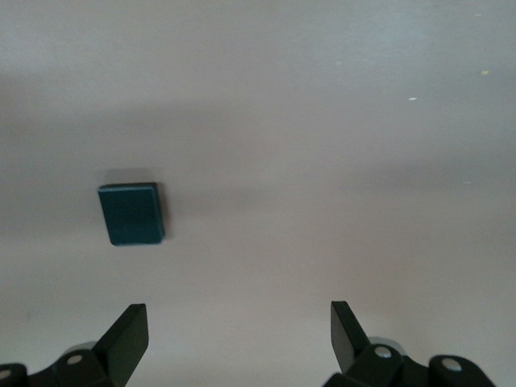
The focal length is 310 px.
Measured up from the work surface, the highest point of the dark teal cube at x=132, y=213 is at 19 millimeters.
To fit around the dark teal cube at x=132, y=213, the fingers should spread 70 millimeters.
